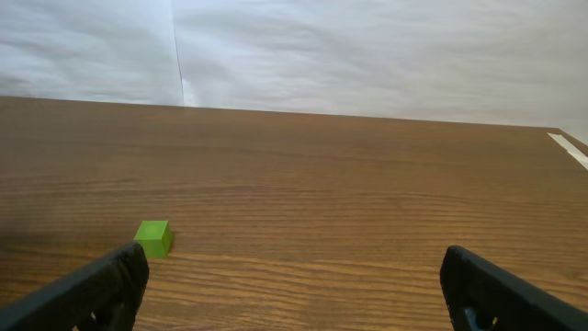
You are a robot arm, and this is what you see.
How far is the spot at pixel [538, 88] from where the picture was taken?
0.599 m

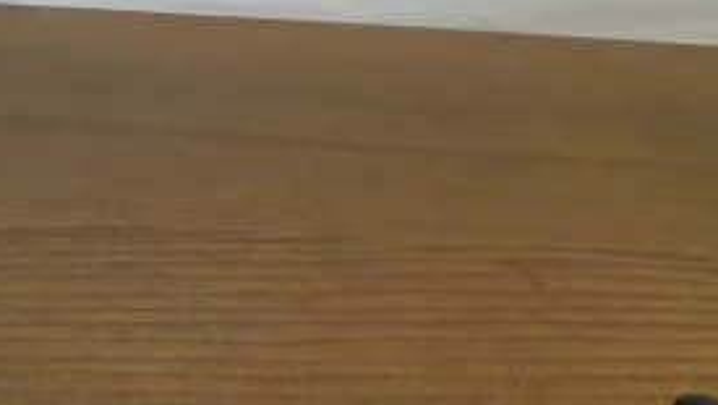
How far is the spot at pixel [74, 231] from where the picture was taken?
0.393 m

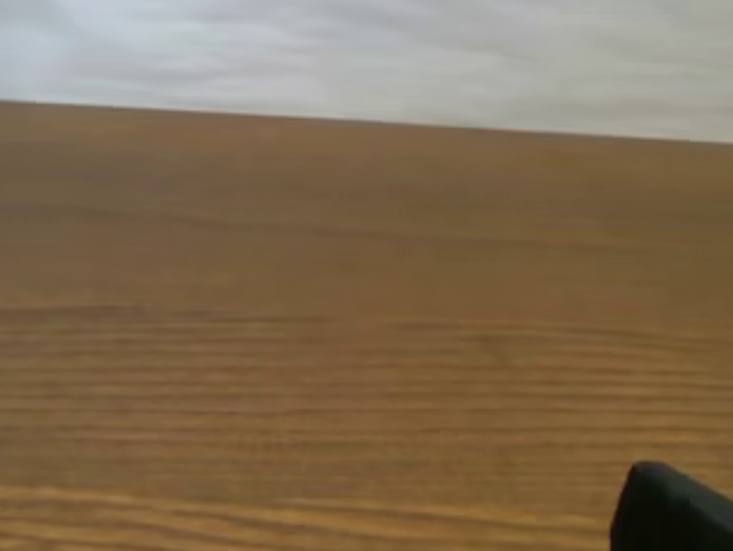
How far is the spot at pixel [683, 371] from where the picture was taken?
0.428 m

